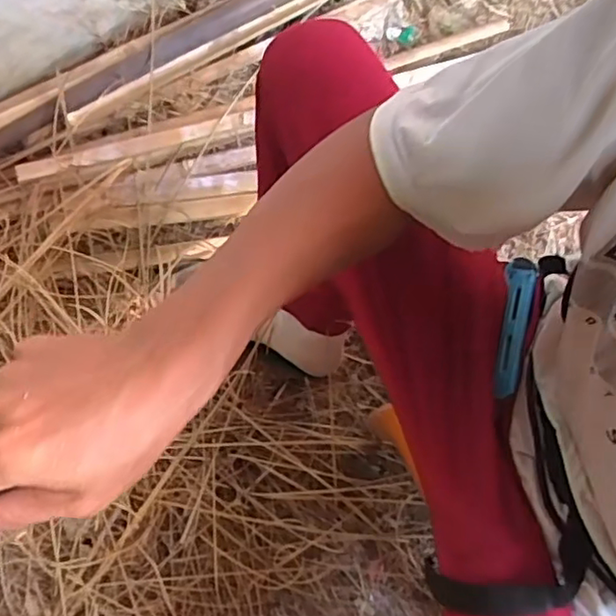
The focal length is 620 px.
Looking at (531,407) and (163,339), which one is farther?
(531,407)

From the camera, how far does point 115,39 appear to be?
950 millimetres

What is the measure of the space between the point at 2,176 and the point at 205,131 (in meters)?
0.300

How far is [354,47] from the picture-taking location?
0.526 meters

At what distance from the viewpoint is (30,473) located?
283 mm

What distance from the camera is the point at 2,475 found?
0.926ft

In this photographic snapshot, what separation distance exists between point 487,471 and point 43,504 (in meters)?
0.329

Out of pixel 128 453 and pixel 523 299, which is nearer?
pixel 128 453

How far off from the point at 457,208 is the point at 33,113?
748mm

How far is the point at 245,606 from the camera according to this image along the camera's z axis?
80.4 centimetres

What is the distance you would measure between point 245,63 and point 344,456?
0.602 m

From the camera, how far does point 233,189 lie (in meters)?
0.918

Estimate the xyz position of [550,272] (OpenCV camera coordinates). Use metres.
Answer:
(0.235, -0.034, 0.595)

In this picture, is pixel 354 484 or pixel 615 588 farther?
pixel 354 484

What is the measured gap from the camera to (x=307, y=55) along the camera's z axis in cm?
51.4

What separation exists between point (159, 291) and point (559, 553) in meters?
0.573

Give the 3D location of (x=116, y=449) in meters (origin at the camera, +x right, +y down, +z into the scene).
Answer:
(-0.093, 0.069, 0.299)

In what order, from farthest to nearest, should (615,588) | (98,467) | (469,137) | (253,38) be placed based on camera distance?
(253,38), (615,588), (469,137), (98,467)

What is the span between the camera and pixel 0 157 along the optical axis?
900 mm

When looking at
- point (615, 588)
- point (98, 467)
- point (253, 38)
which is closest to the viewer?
point (98, 467)

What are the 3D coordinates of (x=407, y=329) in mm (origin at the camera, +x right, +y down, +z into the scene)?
(79, 17, 485)

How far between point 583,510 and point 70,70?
868 millimetres

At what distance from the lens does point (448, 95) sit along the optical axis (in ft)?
1.202
